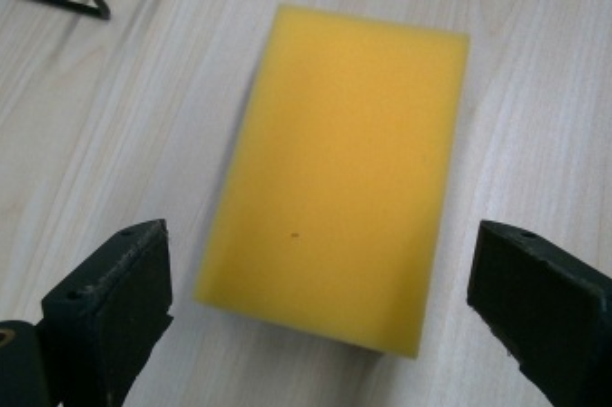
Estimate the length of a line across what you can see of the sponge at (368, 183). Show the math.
Real size ≈ 6.7 cm
Opposite edges: (233, 158), (443, 197)
Size in pixels = √((443 − 233)² + (197 − 158)²) = 214 px
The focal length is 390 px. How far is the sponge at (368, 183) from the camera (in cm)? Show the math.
Depth = focal length × real size / size in pixels = 390 × 6.7 / 214 = 12.2 cm
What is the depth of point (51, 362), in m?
0.065
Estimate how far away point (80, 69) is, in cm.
17.9
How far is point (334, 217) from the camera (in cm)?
12.1
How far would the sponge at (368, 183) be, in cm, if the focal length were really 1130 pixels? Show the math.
Depth = focal length × real size / size in pixels = 1130 × 6.7 / 214 = 35.4 cm
